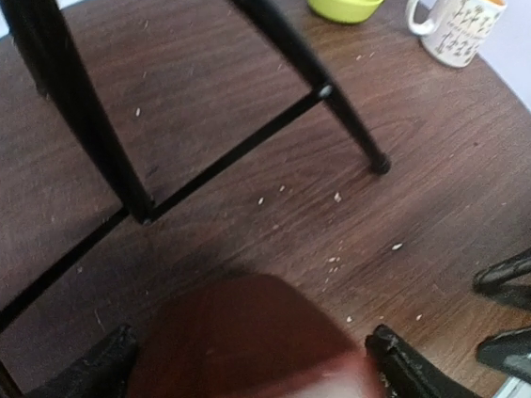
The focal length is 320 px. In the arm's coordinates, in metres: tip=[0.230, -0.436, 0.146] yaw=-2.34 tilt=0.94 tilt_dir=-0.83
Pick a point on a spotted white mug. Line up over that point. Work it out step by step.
Spotted white mug: at (468, 7)
Going straight down, the gripper lands at: (237, 344)
Offset right in the image ~ 0.268 m
Offset up in the image ~ 0.328 m
Image right, in the arm's axes = (cos(yaw), sin(yaw)) = (cos(-2.34), sin(-2.34)) = (-0.696, -0.718)
Image up, in the arm's axes = (-sin(yaw), cos(yaw)) = (0.718, -0.696)
Move = offset right * image right + offset up * image up = 0.268 * (-0.696, -0.718) + 0.328 * (0.718, -0.696) = (0.049, -0.421) m
Target = tip + move = (0.230, -0.436) + (0.049, -0.421) = (0.279, -0.857) m
Length of the move = sqrt(0.049**2 + (-0.421)**2) = 0.424 m
Already lined up (within 0.02 m)? 0.424 >= 0.02, so no
